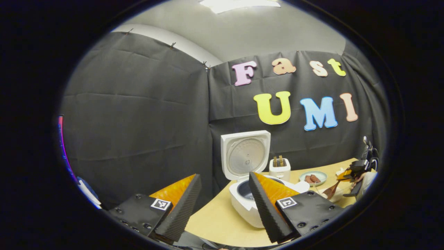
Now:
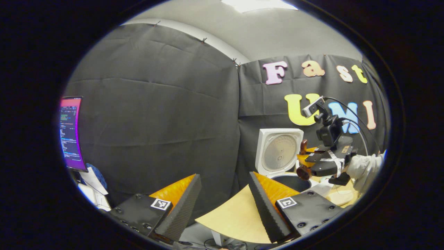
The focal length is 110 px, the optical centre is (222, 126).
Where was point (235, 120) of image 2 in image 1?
[206, 125]
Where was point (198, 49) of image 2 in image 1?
[166, 54]
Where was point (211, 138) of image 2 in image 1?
[181, 145]
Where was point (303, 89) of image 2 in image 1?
[273, 88]
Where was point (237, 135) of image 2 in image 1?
[209, 140]
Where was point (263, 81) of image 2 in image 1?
[232, 82]
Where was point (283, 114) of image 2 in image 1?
[253, 114]
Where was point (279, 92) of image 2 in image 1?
[248, 93]
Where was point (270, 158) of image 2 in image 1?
[236, 163]
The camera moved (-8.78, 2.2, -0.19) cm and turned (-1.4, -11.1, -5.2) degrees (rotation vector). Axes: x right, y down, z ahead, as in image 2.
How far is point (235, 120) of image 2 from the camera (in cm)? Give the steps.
In image 1: (206, 125)
Lens distortion: small
Without the rotation = (206, 125) rotated by (1.4, 11.1, 5.2) degrees = (228, 122)
Disparity in x = 228 − 235 = -7 px, too small to triangulate
Depth by eye ≈ 120.3 cm
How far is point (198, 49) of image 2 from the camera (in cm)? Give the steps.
In image 1: (166, 54)
Lens distortion: too large to triangulate
Depth by eye ≈ 85.2 cm
